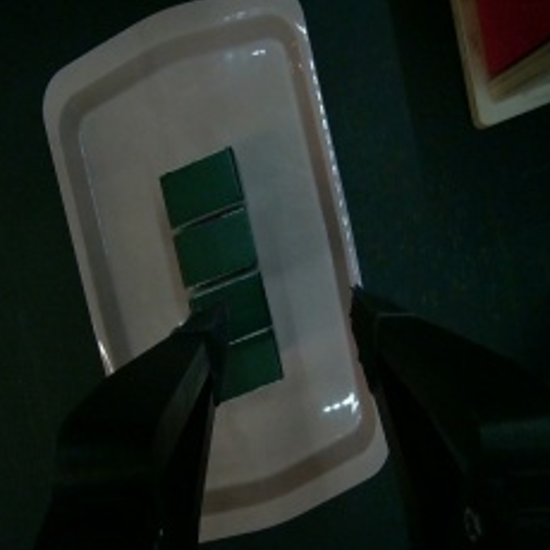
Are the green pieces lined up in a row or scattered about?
They are lined up in a single row.
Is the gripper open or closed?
The gripper is open, with a wide gap between its two fingers.
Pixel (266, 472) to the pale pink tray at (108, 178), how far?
~158 mm.
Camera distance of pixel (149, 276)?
~217 mm.
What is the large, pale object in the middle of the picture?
It is a shallow rectangular tray with rounded corners.
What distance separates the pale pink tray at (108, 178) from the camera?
~213 mm.
